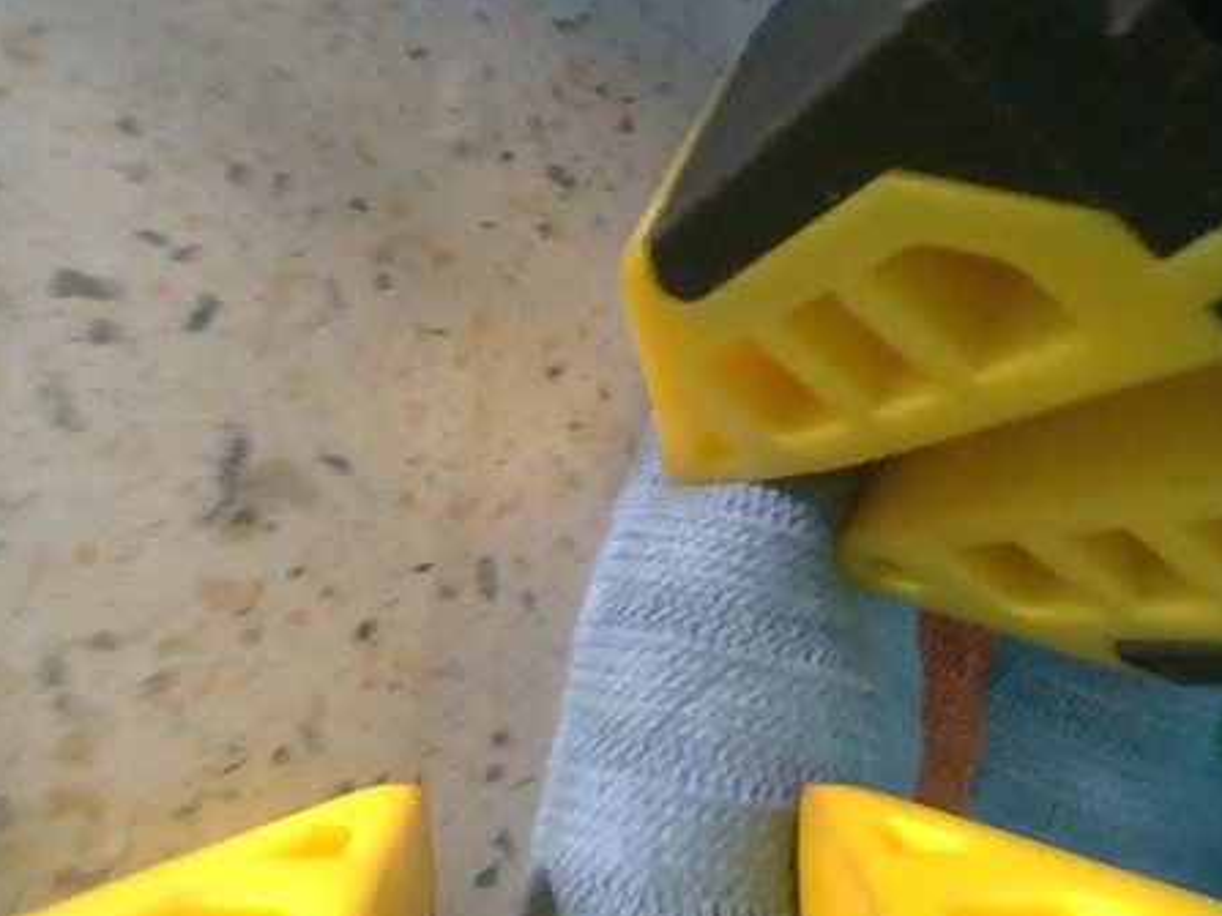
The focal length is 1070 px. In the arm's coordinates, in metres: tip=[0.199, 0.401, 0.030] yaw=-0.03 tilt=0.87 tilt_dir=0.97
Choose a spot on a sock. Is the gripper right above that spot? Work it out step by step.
Sock: pixel (734, 684)
Going straight down, the gripper lands at: (591, 835)
Offset right in the picture ≈ 0.011 m
Offset up in the picture ≈ 0.012 m
Picture right, in the arm's axes = (cos(yaw), sin(yaw)) = (cos(-0.03), sin(-0.03)) = (1.000, -0.030)
Picture up, in the arm's axes = (-sin(yaw), cos(yaw)) = (0.030, 1.000)
Move = offset right * picture right + offset up * picture up = 0.011 * (1.000, -0.030) + 0.012 * (0.030, 1.000) = (0.011, 0.012) m
New position = tip + move = (0.199, 0.401) + (0.011, 0.012) = (0.210, 0.413) m
Distance to move = sqrt(0.011^2 + 0.012^2) = 0.016 m
Lined up (within 0.02 m)? 0.016 < 0.02, so yes
